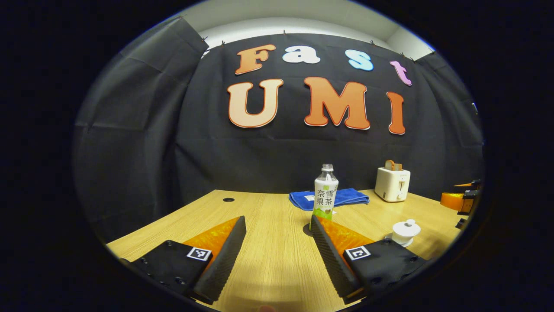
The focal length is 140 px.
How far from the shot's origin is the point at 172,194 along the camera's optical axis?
2.112ft

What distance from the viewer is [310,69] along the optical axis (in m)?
0.639

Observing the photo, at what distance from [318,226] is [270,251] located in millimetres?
235

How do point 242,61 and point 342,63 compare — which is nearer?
point 342,63

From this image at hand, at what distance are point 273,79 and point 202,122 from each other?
19.83 inches

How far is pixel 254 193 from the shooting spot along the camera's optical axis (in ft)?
2.451

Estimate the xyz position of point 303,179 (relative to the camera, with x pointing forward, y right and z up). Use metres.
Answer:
(0.719, 0.138, -0.121)

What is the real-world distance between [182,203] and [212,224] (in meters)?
0.567

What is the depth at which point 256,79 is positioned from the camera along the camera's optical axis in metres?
0.683

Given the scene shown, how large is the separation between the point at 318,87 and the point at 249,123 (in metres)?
0.440

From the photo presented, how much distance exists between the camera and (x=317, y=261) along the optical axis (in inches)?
8.58

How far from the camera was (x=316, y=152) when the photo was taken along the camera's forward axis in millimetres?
695

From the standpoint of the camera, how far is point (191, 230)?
1.004ft

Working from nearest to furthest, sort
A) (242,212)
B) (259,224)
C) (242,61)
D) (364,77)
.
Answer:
(259,224), (242,212), (364,77), (242,61)

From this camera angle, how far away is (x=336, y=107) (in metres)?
0.642

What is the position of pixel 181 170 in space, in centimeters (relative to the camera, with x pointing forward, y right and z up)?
(72.8, -61.3, -8.6)

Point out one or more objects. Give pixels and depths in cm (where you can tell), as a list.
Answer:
- folded blue towel [341,197]: 57.8 cm
- wooden table [268,260]: 23.0 cm
- water bottle [326,190]
- white toaster [392,183]: 47.5 cm
- white teacup [406,232]
- dark round coaster [306,230]: 36.7 cm

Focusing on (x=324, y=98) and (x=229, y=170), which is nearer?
(x=324, y=98)
